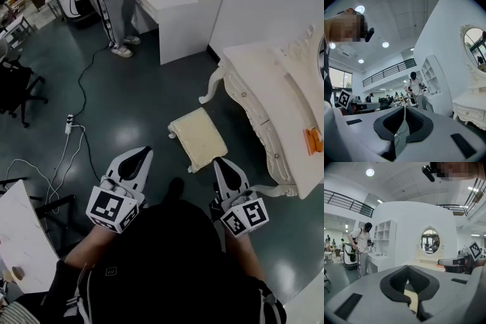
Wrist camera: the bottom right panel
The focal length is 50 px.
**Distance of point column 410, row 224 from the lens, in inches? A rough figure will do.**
53 inches from the camera.

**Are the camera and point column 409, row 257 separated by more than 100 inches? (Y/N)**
N

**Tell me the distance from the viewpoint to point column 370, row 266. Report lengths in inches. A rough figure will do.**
Estimated at 51 inches.

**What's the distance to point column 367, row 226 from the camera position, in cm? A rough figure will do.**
Looks like 96 centimetres.

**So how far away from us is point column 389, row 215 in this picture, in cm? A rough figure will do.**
184 centimetres from the camera.

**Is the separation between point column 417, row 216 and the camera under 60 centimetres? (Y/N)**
N

